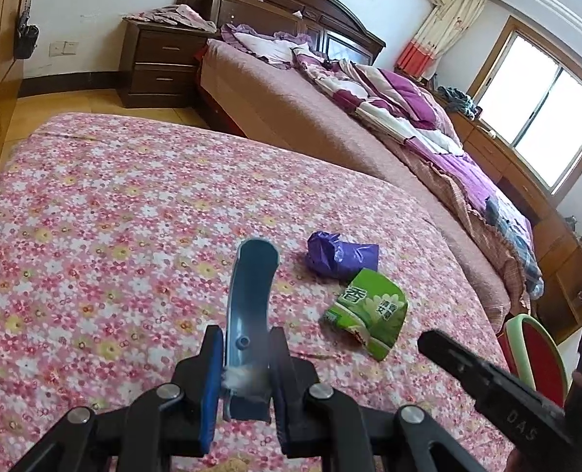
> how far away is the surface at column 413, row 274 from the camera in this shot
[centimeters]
It's about 32.1 centimeters away.
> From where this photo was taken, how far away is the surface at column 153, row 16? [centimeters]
Close to 119.6 centimeters.
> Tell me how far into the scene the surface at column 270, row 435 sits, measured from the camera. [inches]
5.5 inches from the camera.
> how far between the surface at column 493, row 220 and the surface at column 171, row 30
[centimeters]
Around 168.0 centimeters, point to point.
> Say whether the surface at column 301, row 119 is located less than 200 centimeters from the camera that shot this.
Yes.
